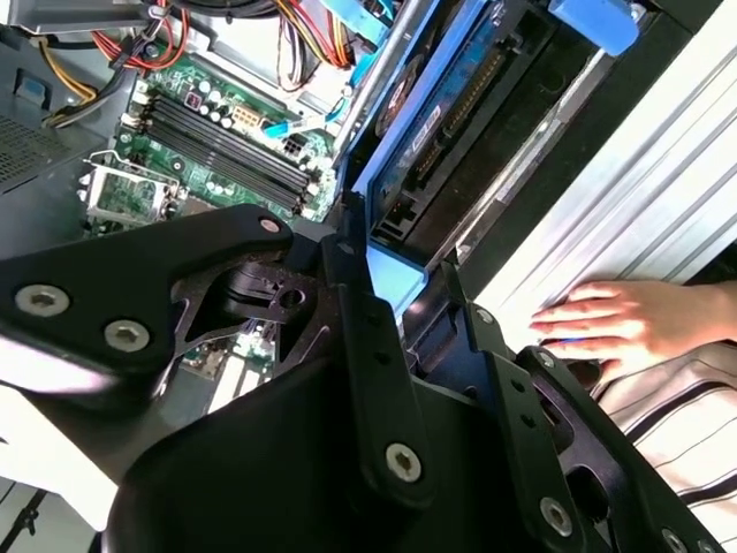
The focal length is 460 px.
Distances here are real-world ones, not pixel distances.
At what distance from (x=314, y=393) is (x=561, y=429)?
6.4cm

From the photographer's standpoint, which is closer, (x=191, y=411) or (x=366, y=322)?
(x=366, y=322)

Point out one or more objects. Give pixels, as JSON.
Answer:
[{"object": "disk", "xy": [445, 127]}]

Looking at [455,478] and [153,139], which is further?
[153,139]

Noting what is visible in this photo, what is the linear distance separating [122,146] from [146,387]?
0.371 metres

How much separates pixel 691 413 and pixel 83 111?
24.49 inches

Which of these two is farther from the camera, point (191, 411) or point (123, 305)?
point (191, 411)

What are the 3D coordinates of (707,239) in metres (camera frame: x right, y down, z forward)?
(0.320, -0.034, 0.422)

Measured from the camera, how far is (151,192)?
39.2 centimetres

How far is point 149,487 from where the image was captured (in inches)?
2.09

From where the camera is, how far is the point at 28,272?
0.066m

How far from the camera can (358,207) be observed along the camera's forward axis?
144mm

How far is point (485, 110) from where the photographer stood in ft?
0.419

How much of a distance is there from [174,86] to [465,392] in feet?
1.124

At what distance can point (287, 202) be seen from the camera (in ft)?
1.272

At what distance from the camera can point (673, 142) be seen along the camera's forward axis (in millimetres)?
379

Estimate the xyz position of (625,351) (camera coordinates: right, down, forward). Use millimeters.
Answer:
(239, 71, 417)

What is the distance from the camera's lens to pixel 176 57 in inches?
12.68
